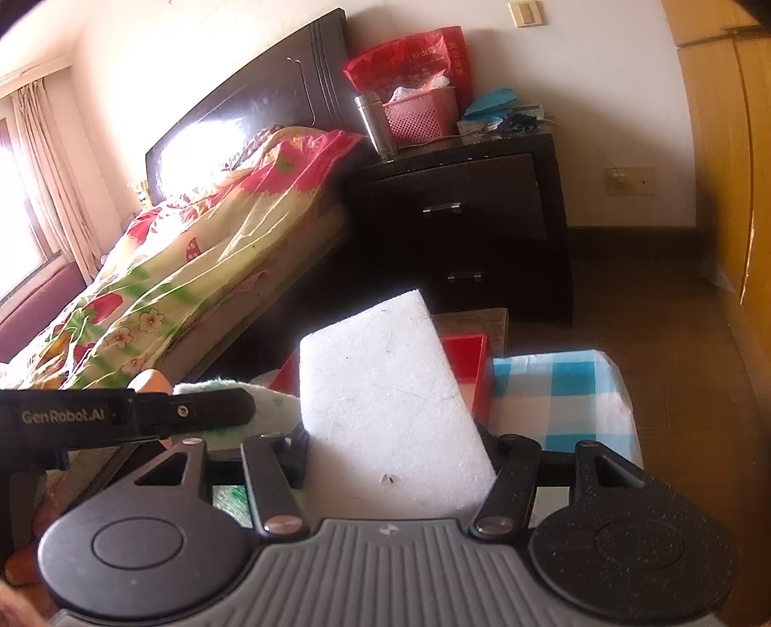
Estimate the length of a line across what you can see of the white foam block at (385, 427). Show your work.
Real size ≈ 4.9 cm
Endpoints: (308, 459), (461, 396)
Apparent size = √((461 - 308)² + (459 - 396)²) = 165 px
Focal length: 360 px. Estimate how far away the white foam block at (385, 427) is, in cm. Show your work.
Depth = focal length · real size / apparent size = 360 · 4.9 / 165 = 10.7 cm
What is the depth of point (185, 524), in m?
0.050
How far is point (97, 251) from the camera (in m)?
2.043
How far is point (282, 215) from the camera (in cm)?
75.1
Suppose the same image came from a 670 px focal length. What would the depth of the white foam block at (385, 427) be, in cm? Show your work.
Depth = focal length · real size / apparent size = 670 · 4.9 / 165 = 19.9 cm
